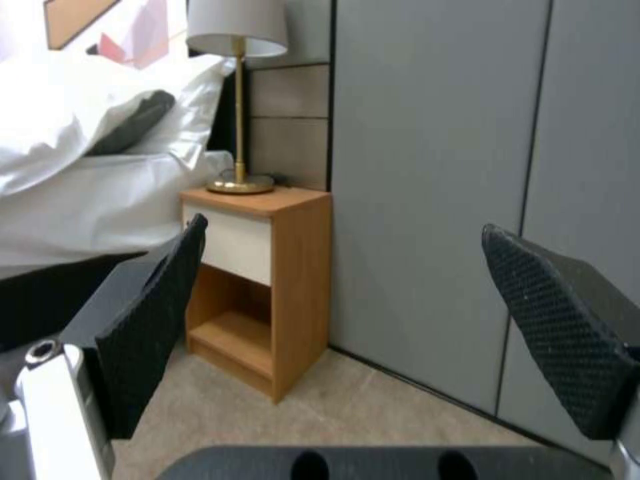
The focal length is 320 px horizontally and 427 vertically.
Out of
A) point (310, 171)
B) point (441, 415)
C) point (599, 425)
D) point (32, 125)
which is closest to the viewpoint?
point (599, 425)

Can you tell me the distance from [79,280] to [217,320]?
0.43 meters

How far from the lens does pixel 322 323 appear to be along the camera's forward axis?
1109mm

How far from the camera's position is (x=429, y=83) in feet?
2.79

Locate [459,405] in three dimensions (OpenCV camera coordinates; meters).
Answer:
(0.398, 0.344, 0.930)

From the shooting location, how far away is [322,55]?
3.265ft

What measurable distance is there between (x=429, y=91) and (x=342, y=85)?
0.27m

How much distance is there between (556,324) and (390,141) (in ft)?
2.92

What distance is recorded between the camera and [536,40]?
2.337 ft

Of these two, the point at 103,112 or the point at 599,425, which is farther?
the point at 103,112

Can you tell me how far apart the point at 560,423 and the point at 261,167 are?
1.06 m

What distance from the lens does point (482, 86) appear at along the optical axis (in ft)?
2.57

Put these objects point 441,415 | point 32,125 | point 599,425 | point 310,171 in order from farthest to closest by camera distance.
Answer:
1. point 310,171
2. point 441,415
3. point 32,125
4. point 599,425

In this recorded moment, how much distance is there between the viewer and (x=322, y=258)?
3.437 ft

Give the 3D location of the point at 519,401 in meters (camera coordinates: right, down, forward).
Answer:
(0.518, 0.304, 0.841)

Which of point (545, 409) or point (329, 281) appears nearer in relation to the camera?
point (545, 409)

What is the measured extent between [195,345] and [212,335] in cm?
7.5

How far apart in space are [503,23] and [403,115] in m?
0.28

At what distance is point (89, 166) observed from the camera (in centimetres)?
81.7

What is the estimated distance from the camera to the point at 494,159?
79.1 cm

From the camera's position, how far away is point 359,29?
93.5cm

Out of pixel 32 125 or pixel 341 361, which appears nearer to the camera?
pixel 32 125

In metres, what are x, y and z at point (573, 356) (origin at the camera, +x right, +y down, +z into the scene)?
(0.064, 0.021, 0.081)
